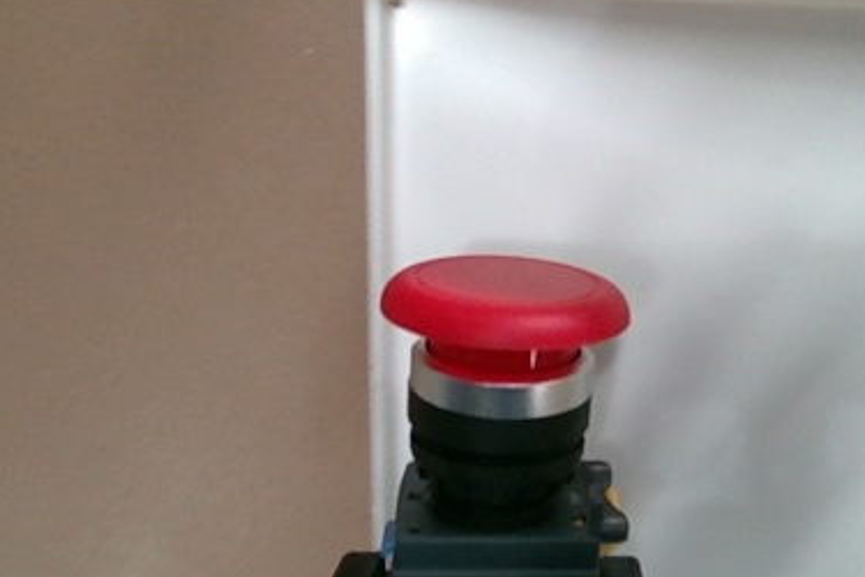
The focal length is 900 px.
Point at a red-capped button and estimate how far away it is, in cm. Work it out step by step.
Position in the image: (499, 317)
Endpoints: (388, 317), (628, 317)
Apparent size = 628 - 388 = 240 px
Real size ≈ 3.6 cm
Distance = focal length × real size / apparent size = 900 × 3.6 / 240 = 13.5 cm
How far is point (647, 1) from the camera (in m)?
0.14
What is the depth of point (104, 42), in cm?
31.1
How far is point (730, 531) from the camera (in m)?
0.19
